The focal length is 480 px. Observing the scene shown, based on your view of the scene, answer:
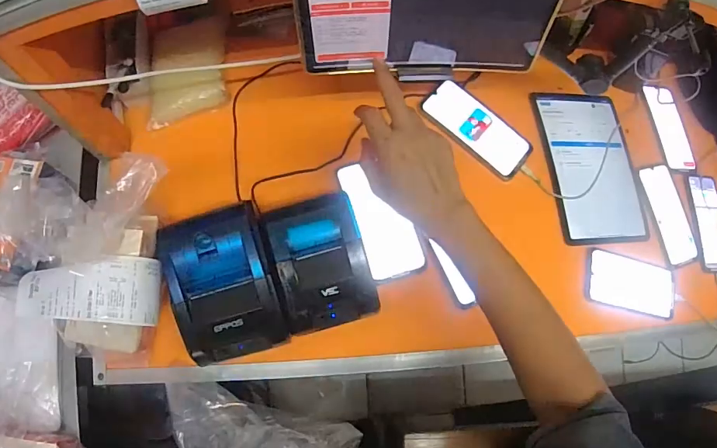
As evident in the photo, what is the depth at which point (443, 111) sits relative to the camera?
69.2 cm

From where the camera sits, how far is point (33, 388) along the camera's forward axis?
1.692 feet

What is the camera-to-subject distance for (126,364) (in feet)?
1.838

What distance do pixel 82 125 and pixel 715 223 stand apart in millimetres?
1009

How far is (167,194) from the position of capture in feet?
2.060

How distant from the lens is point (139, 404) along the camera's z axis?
1.080 meters

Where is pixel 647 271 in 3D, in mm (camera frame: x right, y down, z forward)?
(447, 52, 638)

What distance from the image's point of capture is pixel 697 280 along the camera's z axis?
25.18 inches

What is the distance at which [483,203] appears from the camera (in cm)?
65.3

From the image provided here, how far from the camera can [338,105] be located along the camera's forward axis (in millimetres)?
683

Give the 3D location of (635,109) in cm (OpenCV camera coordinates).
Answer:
(49.3, -22.0, 73.2)

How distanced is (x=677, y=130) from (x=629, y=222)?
24.5 centimetres

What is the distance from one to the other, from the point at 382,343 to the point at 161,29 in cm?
65.6

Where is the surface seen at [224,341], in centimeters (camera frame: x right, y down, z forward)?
(-15.7, 13.7, 53.6)

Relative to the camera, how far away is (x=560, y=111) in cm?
70.7
